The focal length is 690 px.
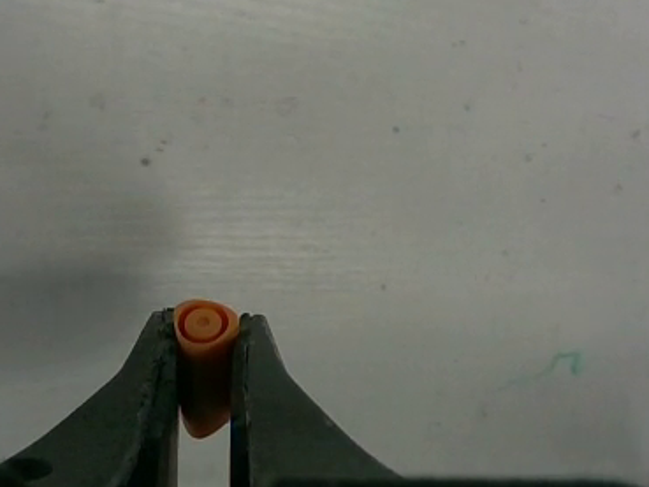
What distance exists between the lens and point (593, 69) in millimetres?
219

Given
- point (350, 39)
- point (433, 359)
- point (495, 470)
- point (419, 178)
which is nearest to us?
point (350, 39)

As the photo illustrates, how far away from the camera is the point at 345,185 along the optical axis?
0.192 meters

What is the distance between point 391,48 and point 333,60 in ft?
0.058

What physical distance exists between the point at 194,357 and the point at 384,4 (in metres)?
0.110

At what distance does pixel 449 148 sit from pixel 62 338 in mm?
120

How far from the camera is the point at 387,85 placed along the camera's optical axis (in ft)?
0.619

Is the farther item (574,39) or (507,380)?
(507,380)

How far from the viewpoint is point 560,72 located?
21.4 centimetres

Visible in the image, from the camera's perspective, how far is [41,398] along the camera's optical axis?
0.171 m

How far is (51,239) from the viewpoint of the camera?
6.33 inches

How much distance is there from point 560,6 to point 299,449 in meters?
0.172

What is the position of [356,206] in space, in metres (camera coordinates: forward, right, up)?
(0.196, 0.009, 0.011)

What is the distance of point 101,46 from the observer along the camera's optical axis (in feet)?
0.502

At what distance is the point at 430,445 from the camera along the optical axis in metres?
0.234

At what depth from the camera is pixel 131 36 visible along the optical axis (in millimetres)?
155

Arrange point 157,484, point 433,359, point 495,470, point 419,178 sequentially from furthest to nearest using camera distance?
point 495,470, point 433,359, point 419,178, point 157,484

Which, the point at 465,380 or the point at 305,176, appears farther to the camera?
the point at 465,380

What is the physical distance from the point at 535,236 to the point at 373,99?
0.077 metres

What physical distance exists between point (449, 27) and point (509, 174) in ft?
0.167

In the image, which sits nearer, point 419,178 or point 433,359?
point 419,178

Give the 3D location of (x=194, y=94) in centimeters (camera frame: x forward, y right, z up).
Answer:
(16.6, -3.2, 3.7)

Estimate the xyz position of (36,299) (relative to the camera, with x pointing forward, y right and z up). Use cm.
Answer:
(16.3, -7.1, -1.4)
